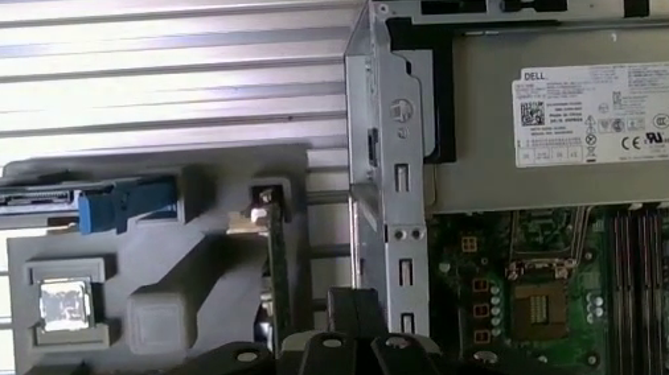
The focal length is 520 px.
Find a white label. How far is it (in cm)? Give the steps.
Location: (595, 114)
Opposite edges: (599, 67), (604, 163)
Span in pixels = sqrt((604 - 599)^2 + (163 - 67)^2) = 96 px
Actual span ≈ 4.2 cm
Distance = focal length * actual span / span in pixels = 520 * 4.2 / 96 = 22.8 cm
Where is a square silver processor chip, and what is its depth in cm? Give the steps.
Location: (64, 299)
Opposite edges: (40, 305), (90, 305)
Span in pixels = 90 - 40 = 50 px
Actual span ≈ 3.5 cm
Distance = focal length * actual span / span in pixels = 520 * 3.5 / 50 = 36.4 cm
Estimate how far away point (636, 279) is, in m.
0.365
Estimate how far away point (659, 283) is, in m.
0.363
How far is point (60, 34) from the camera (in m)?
0.378
